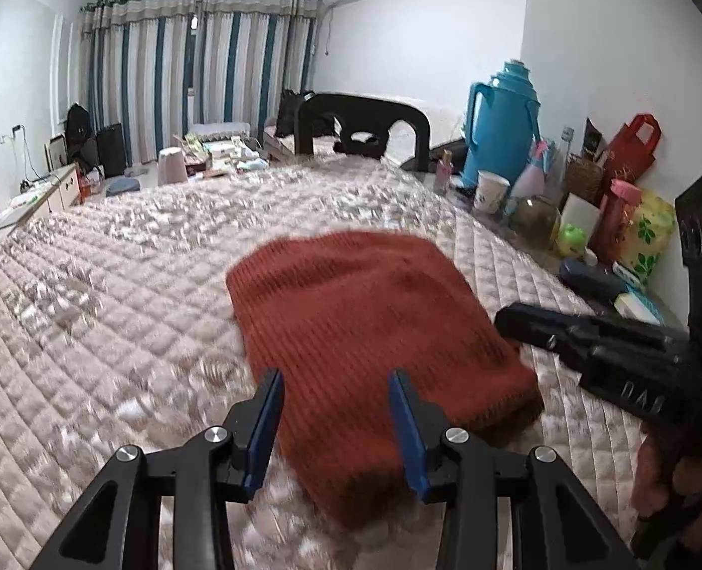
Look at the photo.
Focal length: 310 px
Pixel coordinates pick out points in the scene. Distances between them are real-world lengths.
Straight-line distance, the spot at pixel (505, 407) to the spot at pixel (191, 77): 14.3 feet.
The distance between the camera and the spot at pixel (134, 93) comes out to 8.4 feet.
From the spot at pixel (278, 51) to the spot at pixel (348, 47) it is 3.4 feet.
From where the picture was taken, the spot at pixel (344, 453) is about 0.4 feet away.
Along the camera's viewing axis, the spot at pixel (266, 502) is 0.4 feet out.
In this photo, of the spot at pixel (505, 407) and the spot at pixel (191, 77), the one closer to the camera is the spot at pixel (505, 407).
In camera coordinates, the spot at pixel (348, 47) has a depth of 9.5 feet.
